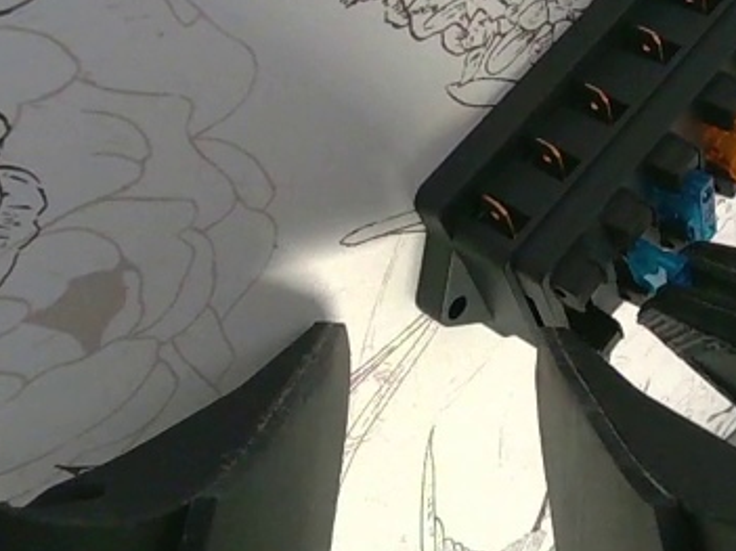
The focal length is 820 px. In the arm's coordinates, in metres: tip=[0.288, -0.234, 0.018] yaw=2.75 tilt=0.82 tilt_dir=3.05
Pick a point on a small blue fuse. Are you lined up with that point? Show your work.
Small blue fuse: at (655, 269)
Going straight down, the gripper lands at: (366, 305)
Error right in the image ~ 0.039 m
Error up in the image ~ 0.008 m
Image right, in the arm's axes = (cos(yaw), sin(yaw)) = (cos(2.75), sin(2.75)) = (-0.924, 0.382)
Image up, in the arm's axes = (-sin(yaw), cos(yaw)) = (-0.382, -0.924)
Move = error right * image right + error up * image up = 0.039 * (-0.924, 0.382) + 0.008 * (-0.382, -0.924) = (-0.039, 0.008) m
Goal = tip + move = (0.288, -0.234) + (-0.039, 0.008) = (0.249, -0.226) m
Distance to move = sqrt((-0.039)**2 + 0.008**2) = 0.040 m
Lined up (within 0.02 m)? 0.040 >= 0.02, so no
